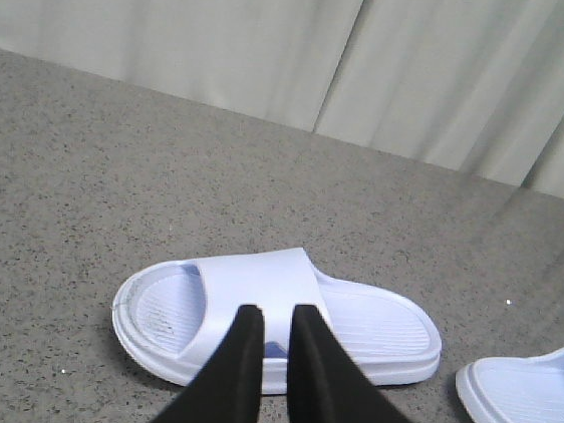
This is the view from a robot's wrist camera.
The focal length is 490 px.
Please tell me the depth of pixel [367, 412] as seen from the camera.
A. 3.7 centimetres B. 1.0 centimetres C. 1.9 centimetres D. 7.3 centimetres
D
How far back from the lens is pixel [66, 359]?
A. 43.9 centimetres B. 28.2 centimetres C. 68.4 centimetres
B
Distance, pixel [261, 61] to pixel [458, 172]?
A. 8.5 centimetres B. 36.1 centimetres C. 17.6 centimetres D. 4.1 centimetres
B
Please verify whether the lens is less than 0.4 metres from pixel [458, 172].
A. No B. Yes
A
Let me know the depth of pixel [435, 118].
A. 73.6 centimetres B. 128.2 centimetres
A
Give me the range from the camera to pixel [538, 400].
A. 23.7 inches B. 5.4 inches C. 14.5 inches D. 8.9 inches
C
